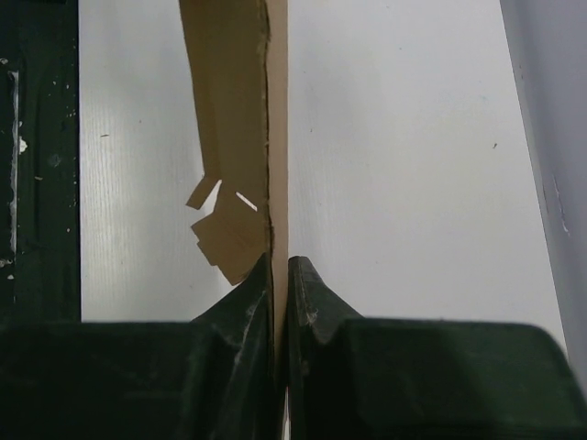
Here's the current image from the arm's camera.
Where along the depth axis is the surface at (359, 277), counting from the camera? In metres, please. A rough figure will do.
0.50 m.
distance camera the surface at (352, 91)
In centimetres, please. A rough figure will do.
55 cm.
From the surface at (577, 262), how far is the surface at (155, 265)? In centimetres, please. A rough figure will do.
66 cm.
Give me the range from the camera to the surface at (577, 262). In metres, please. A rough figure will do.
0.59 m.
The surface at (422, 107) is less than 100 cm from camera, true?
Yes.
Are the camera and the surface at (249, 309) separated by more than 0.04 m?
Yes.
